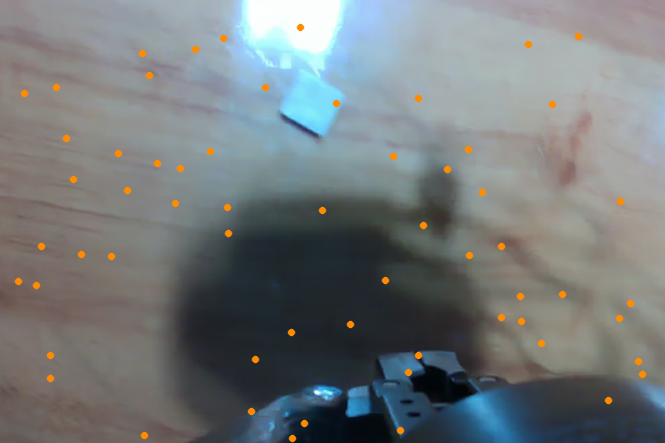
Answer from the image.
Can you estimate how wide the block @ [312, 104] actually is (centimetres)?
3.4 centimetres
